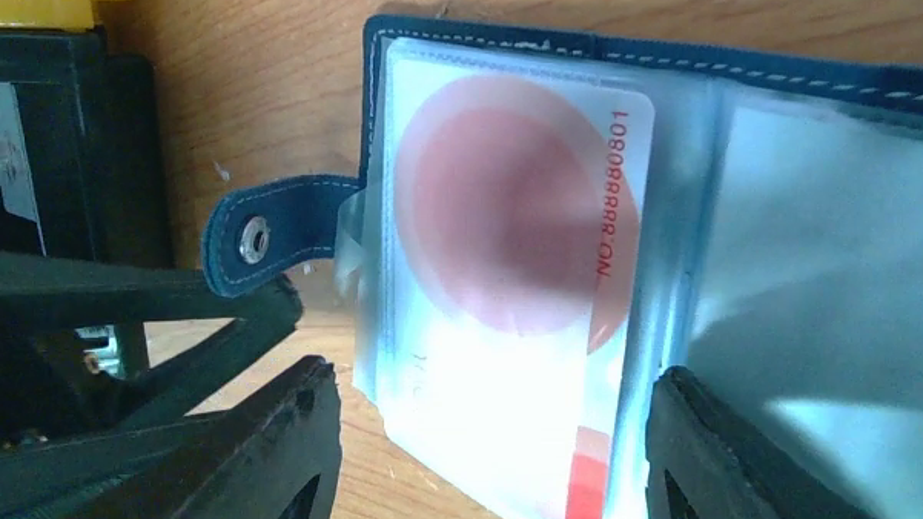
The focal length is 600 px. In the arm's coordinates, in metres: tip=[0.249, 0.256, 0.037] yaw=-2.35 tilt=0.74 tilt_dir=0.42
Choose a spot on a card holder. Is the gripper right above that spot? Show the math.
Card holder: at (810, 277)
Going straight down, the gripper lands at: (552, 353)
Error right in the picture ≈ 0.038 m
Error up in the picture ≈ 0.023 m
Picture right, in the arm's axes = (cos(yaw), sin(yaw)) = (cos(-2.35), sin(-2.35)) = (-0.703, -0.711)
Picture up, in the arm's axes = (-sin(yaw), cos(yaw)) = (0.711, -0.703)
Move = error right * picture right + error up * picture up = 0.038 * (-0.703, -0.711) + 0.023 * (0.711, -0.703) = (-0.010, -0.043) m
New position = tip + move = (0.249, 0.256) + (-0.010, -0.043) = (0.239, 0.213) m
Length of the move = sqrt((-0.010)^2 + (-0.043)^2) = 0.044 m
Lined up (within 0.02 m)? 0.044 >= 0.02, so no
